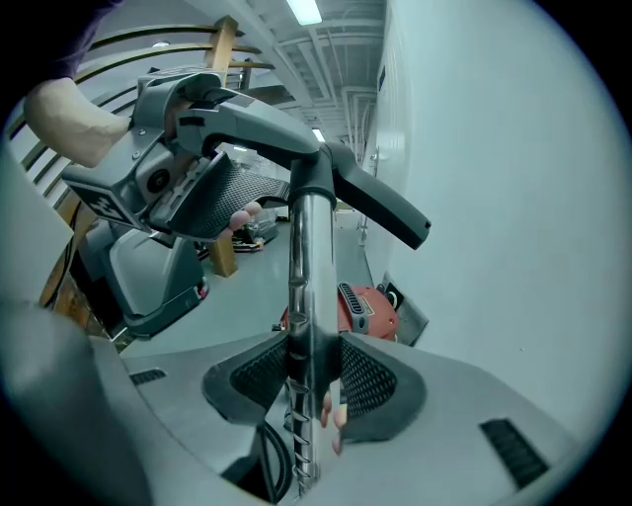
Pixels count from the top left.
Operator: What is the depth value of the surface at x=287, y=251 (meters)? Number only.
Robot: 1.782
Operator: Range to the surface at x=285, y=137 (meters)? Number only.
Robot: 0.079
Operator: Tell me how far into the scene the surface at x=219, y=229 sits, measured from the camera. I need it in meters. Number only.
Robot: 0.112
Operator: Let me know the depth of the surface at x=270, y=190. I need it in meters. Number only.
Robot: 0.138
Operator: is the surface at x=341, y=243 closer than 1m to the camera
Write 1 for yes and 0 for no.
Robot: 0
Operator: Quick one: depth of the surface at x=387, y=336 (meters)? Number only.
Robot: 0.276
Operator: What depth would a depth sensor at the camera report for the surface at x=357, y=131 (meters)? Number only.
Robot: 3.107
